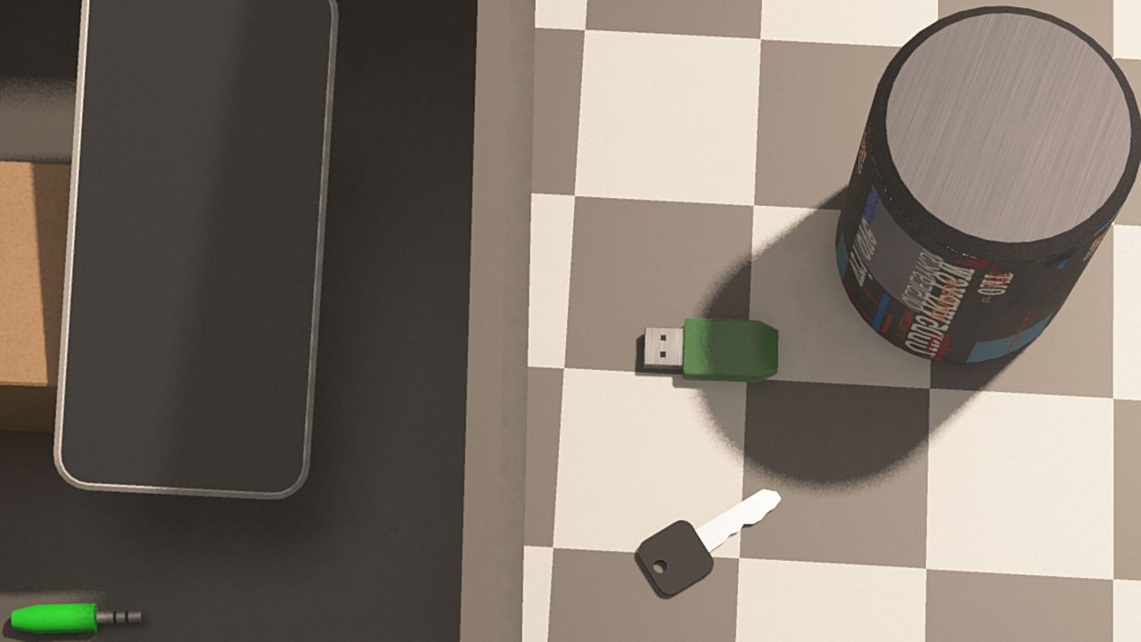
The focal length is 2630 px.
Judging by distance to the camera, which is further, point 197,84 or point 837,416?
point 837,416

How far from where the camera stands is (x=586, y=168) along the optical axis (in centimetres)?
82.3

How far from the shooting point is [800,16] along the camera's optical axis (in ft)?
2.75

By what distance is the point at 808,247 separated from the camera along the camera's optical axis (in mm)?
815

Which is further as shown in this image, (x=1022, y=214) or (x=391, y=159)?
(x=391, y=159)

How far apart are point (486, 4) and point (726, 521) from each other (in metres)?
0.24

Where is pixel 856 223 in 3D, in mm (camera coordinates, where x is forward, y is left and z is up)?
(760, -83, 28)

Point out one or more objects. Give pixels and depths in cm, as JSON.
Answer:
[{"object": "can", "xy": [985, 182], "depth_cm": 70.5}]

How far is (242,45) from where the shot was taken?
2.430 feet

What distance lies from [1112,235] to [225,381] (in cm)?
28.0

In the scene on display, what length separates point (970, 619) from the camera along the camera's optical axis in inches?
30.79

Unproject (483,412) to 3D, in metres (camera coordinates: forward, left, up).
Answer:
(0.574, 0.019, -0.020)

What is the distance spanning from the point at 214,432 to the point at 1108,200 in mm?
256

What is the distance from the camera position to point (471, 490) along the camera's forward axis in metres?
0.57

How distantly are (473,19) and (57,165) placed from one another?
5.81 inches

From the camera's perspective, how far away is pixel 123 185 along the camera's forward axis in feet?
2.42

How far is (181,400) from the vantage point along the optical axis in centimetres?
74.0

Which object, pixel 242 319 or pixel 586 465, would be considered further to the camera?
pixel 586 465
